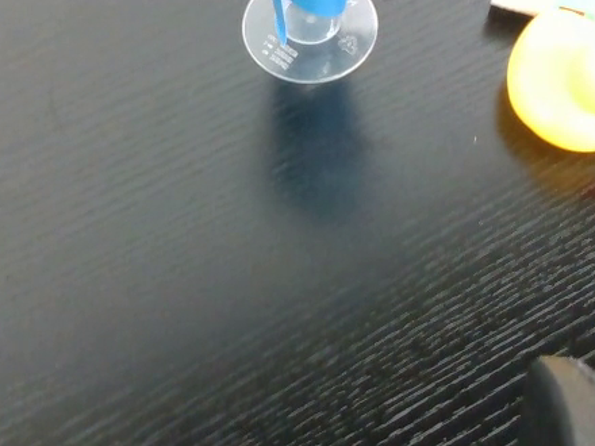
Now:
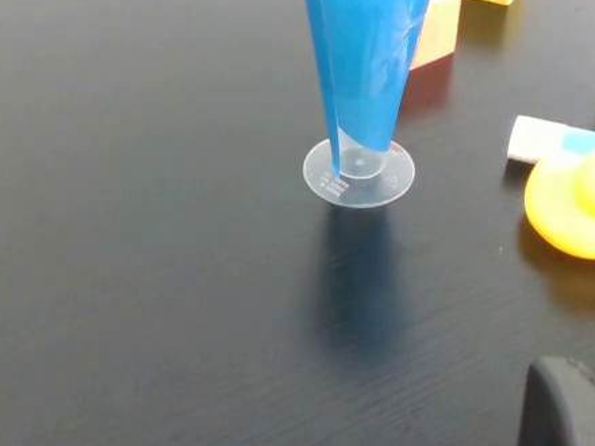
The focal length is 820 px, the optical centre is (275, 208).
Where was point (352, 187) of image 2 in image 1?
[301, 55]
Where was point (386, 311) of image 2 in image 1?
[340, 229]
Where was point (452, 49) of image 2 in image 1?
out of view
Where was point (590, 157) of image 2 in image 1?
[592, 35]
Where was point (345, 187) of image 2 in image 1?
[293, 56]
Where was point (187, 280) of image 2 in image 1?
[107, 193]
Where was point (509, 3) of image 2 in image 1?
out of view
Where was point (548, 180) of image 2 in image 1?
[537, 58]
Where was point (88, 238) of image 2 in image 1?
out of view
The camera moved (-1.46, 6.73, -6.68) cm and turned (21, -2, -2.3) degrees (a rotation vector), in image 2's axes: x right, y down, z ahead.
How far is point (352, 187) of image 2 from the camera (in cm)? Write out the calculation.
Match in image 1: (301, 55)
Lens distortion: small
Without the rotation = (301, 55) rotated by (-21, 2, 2.3) degrees = (330, 361)
Shift in y = 361 − 187 = 174 px
Pixels from centre = 361 − 208 = 153 px
Depth = (focal length × move down − pixels from centre × move ahead) / shift = (820 × 6.73 − 153 × (-6.68)) / 174 = (5518.6 − (-1022.04)) / 174 = 6540.64 / 174 = 37.6 cm
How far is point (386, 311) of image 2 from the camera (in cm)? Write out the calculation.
Match in image 1: (340, 229)
Lens distortion: small
Without the rotation = (340, 229) rotated by (-21, 2, 2.3) degrees = (368, 551)
Shift in y = 551 − 311 = 240 px
Pixels from centre = 551 − 208 = 343 px
Depth = (focal length × move down − pixels from centre × move ahead) / shift = (820 × 6.73 − 343 × (-6.68)) / 240 = (5518.6 − (-2291.24)) / 240 = 7809.84 / 240 = 32.5 cm
